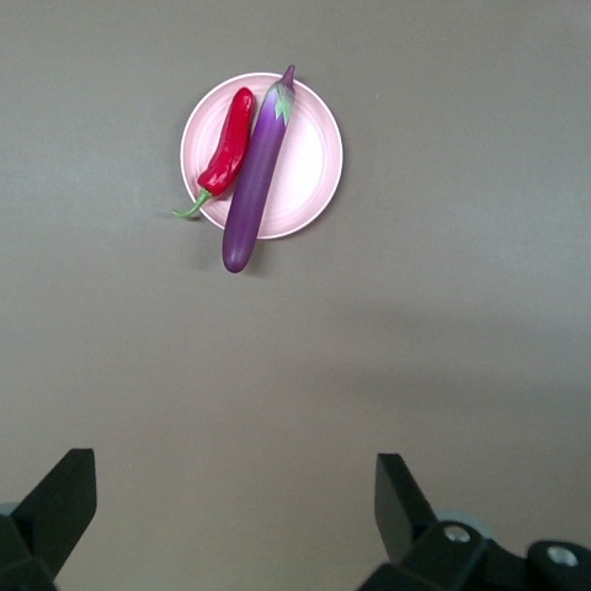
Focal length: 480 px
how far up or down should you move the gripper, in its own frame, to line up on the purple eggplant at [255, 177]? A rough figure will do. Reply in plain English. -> It's 17 cm up in the gripper's frame.
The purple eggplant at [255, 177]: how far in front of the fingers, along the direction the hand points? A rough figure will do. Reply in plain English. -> 40 cm along the approach axis.
